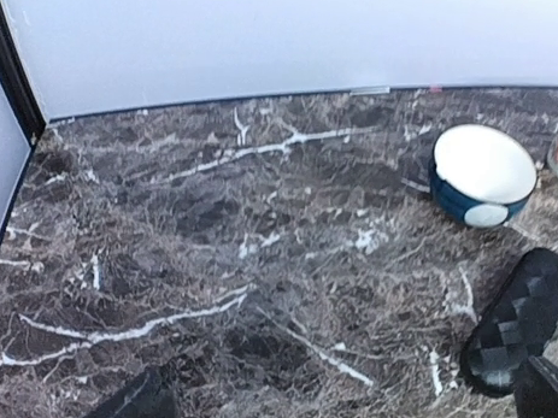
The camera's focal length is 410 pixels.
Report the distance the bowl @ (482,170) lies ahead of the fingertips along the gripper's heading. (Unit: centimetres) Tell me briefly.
About 30.5 cm.
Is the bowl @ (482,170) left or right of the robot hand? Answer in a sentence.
I'm going with right.
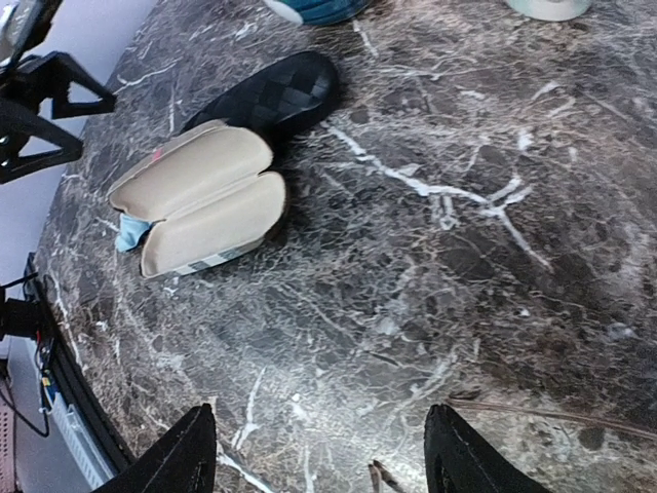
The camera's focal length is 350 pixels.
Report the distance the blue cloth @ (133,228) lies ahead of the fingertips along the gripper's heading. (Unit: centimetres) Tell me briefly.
About 23.7 cm.
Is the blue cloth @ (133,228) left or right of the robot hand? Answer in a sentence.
I'm going with left.
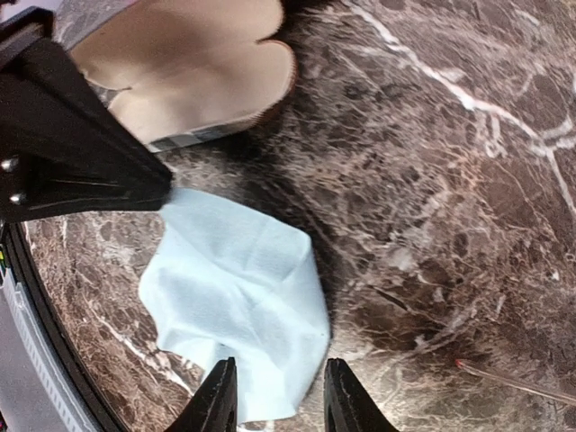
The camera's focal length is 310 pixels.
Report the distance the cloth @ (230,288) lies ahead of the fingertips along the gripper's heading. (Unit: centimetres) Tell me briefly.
About 6.5 cm.
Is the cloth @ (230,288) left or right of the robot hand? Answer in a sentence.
I'm going with left.
